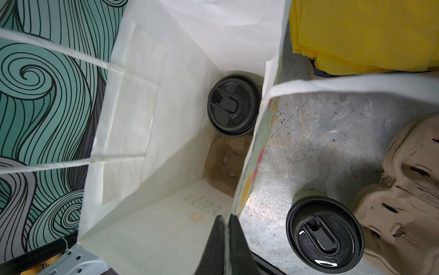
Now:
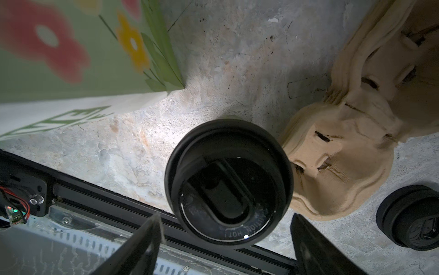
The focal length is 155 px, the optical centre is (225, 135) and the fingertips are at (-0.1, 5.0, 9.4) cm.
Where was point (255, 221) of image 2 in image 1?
[342, 254]
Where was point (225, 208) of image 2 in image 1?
[323, 243]
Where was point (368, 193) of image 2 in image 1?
out of view
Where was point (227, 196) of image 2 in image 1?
[324, 236]
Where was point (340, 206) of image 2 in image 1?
[421, 271]
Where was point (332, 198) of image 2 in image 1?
[412, 263]
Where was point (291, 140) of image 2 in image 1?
[359, 209]
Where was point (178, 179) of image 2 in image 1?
[299, 223]
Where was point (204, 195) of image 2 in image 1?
[311, 234]
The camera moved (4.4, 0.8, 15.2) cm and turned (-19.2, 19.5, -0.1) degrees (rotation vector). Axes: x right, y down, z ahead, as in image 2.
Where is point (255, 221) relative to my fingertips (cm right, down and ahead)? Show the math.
Same point in image 1: (342, 254)
Lens distortion: small, but non-square pixels can throw off triangulation
Estimated depth: about 9.8 cm
Right of the camera: about 1.9 cm
Down from the camera: about 5.1 cm
From the fingertips = (right, down, depth) - fingertips = (1.9, 5.1, 9.8) - (-0.1, 5.0, 9.4) = (2.0, 0.1, 0.4) cm
Would the fingertips close on that exact spot? yes
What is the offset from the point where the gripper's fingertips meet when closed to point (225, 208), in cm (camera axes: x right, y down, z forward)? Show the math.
Same point in image 1: (323, 243)
Lens distortion: small, but non-square pixels can throw off triangulation
Estimated depth: about 9.4 cm
Right of the camera: about 0.0 cm
Down from the camera: about 4.2 cm
From the fingertips = (right, down, depth) - fingertips = (0.0, 4.2, 9.4) - (-0.1, 5.0, 9.4) = (0.1, -0.8, 0.0) cm
Would the fingertips close on that exact spot? yes
